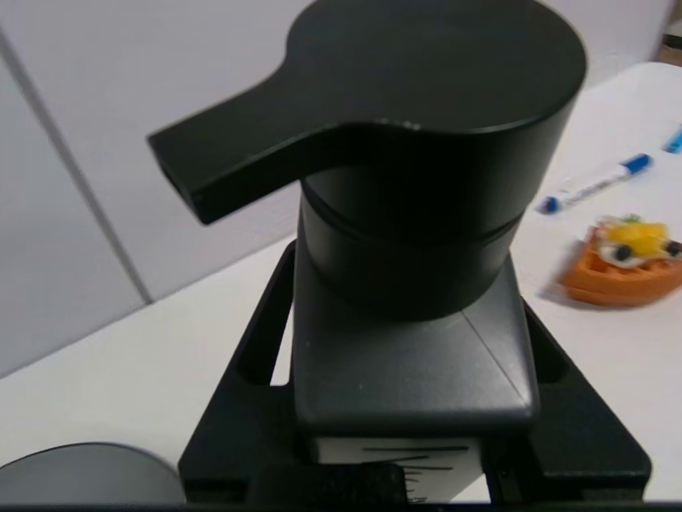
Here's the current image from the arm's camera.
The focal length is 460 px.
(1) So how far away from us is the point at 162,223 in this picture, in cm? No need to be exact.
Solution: Looks like 40 centimeters.
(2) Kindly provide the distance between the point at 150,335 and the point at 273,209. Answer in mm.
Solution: Estimated: 165 millimeters.
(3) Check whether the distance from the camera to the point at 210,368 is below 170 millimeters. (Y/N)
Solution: N.
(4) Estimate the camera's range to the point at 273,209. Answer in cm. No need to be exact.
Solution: Around 46 centimeters.
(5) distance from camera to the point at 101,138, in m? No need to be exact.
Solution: The camera is 0.34 meters from the point at 101,138.
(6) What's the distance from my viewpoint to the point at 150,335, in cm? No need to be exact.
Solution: Around 41 centimeters.
